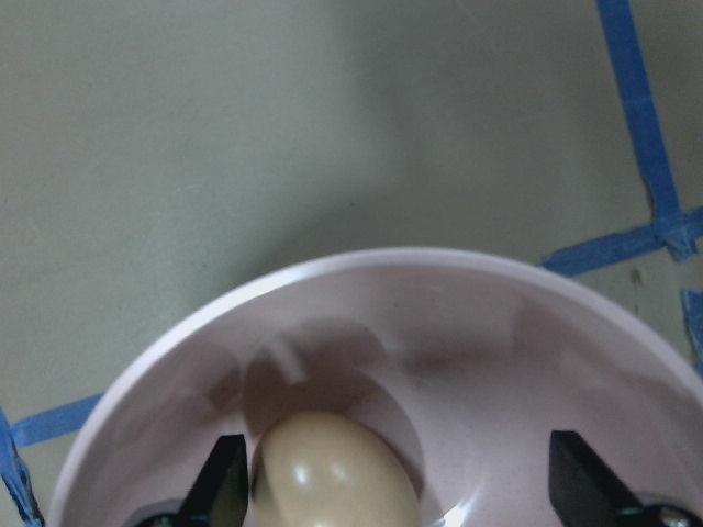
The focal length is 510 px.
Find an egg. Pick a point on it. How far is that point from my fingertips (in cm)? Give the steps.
Where the fingertips would meet: pixel (393, 447), depth ≈ 16.0 cm
Egg: pixel (336, 471), depth ≈ 13.9 cm
Ahead = object depth − fingertip depth = 13.9 − 16.0 = -2.1 cm
Right of the fingertips ≈ -1.7 cm
Down from the fingertips ≈ -0.1 cm
Total distance = √(ahead² + right² + down²) = √((-2.1)² + (-1.7)² + (-0.1)²) = 2.7 cm
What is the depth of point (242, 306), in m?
0.16
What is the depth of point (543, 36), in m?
0.16
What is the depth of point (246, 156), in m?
0.16
